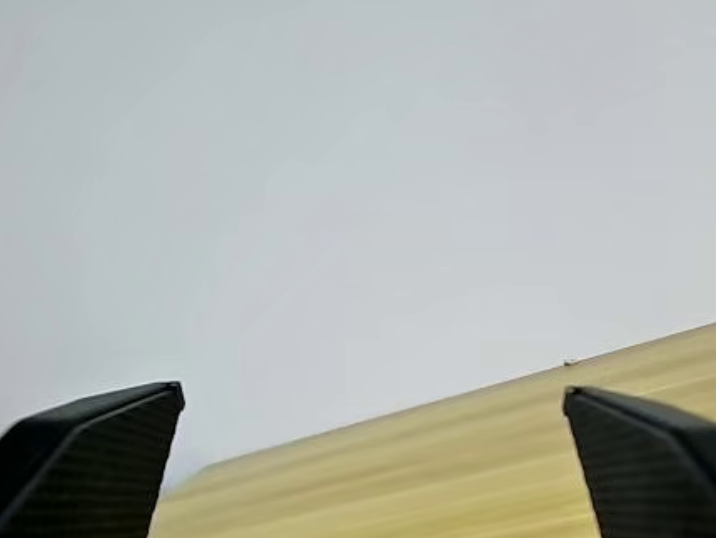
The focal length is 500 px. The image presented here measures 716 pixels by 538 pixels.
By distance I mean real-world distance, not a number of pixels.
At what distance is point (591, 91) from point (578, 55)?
44 millimetres

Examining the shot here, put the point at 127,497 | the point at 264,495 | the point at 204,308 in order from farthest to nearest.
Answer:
the point at 204,308 → the point at 264,495 → the point at 127,497

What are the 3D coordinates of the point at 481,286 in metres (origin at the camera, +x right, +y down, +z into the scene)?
(0.172, 0.026, 0.707)

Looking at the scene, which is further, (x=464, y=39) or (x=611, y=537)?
(x=464, y=39)

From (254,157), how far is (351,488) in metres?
0.474

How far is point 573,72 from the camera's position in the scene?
66.5 centimetres

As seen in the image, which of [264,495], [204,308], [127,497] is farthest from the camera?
[204,308]

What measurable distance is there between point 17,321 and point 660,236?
984mm

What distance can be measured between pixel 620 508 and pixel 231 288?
2.422 feet

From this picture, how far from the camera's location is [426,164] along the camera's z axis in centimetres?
70.4

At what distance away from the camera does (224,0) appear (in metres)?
0.728

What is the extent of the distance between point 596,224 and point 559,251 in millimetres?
54

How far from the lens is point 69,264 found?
0.818 metres

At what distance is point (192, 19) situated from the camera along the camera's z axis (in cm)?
74.1

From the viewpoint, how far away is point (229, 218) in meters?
0.762

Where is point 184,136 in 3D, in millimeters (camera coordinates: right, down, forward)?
(-251, -187, 767)

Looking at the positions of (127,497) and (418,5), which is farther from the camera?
(418,5)

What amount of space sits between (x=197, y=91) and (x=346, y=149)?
22.7 cm

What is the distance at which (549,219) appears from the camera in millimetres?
685

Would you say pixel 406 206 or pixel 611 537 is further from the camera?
pixel 406 206

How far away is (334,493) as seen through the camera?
515 millimetres

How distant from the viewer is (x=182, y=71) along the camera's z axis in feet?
2.472

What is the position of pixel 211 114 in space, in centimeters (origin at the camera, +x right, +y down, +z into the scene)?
(-20.8, -21.4, 75.5)
